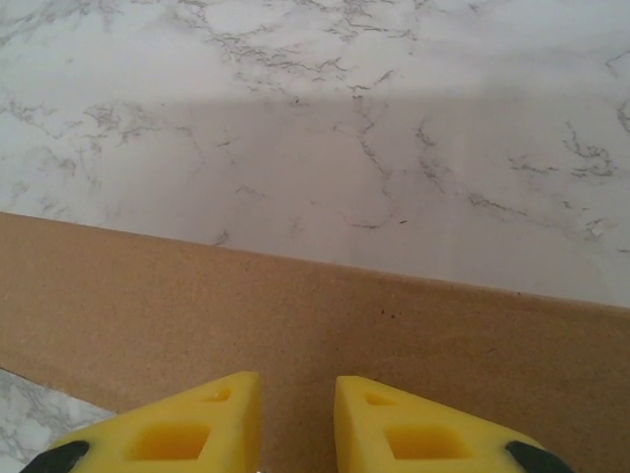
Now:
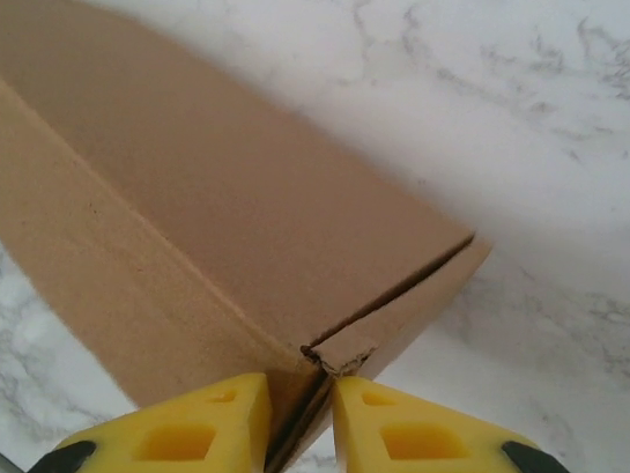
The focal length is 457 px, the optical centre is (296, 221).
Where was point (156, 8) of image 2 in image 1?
[164, 170]
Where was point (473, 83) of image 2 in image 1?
[512, 206]
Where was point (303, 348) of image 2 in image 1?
moved
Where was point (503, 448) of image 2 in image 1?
on the gripper
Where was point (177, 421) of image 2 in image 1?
on the gripper
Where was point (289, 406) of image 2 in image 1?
moved
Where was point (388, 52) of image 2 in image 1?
[410, 182]
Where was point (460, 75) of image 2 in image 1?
[495, 198]
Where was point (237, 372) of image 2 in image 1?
moved
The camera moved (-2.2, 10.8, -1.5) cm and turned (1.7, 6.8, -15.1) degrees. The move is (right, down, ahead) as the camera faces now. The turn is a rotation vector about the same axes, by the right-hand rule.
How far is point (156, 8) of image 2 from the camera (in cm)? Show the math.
In image 1: (164, 170)
Lens distortion: small
Corrected for the turn = (164, 170) rotated by (-1.7, -6.8, 15.1) degrees = (121, 141)
Parallax in y = 141 - 8 = 133 px
Pixels from centre = 141 - 221 = -80 px
Depth = (focal length * move down - pixels from centre * move ahead) / parallax = (457 * 10.8 - (-80) * (-1.5)) / 133 = (4935.6 - 120) / 133 = 4815.6 / 133 = 36.2 cm
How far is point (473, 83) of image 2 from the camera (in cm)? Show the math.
In image 1: (512, 206)
Lens distortion: small
Corrected for the turn = (512, 206) rotated by (-1.7, -6.8, 15.1) degrees = (445, 267)
Parallax in y = 267 - 83 = 184 px
Pixels from centre = 267 - 221 = 46 px
Depth = (focal length * move down - pixels from centre * move ahead) / parallax = (457 * 10.8 - 46 * (-1.5)) / 184 = (4935.6 - (-69)) / 184 = 5004.6 / 184 = 27.2 cm
